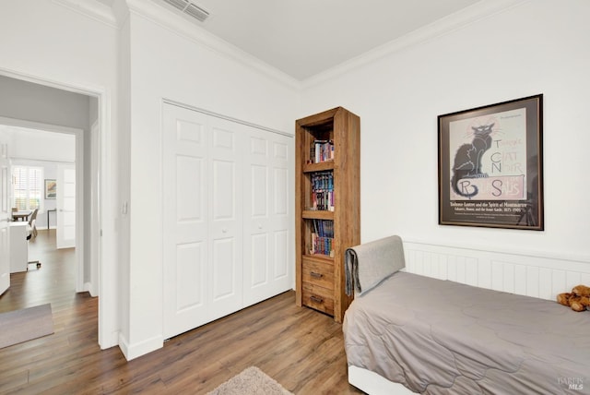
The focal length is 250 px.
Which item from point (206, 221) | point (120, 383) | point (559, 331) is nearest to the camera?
point (559, 331)

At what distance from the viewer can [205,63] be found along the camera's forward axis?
232 cm

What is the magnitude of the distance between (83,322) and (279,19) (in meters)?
3.35

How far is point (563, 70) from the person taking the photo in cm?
167

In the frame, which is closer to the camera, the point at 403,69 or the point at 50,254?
the point at 403,69

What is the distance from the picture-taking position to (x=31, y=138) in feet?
20.2

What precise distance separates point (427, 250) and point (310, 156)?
5.02ft

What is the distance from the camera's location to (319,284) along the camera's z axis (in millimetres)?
2576

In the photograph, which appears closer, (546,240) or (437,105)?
(546,240)

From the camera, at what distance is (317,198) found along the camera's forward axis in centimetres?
284

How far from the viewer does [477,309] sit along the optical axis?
4.82 feet

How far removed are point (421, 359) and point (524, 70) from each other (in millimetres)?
2107

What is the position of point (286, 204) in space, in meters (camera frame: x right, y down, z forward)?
(-0.11, 0.09, 3.14)

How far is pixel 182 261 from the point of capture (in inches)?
85.1

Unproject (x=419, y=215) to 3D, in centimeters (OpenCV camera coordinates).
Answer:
(115, 17, 227)

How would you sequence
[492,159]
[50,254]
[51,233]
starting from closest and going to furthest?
[492,159] → [50,254] → [51,233]

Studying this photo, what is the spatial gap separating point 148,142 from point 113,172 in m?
0.42

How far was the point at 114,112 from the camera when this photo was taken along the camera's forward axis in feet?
6.68

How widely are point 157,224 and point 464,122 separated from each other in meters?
2.64

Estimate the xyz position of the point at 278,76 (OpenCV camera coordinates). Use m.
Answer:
(-0.20, -1.47, 2.98)

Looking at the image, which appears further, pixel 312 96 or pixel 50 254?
pixel 50 254

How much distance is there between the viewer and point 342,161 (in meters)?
2.39

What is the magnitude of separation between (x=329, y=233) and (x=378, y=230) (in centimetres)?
52
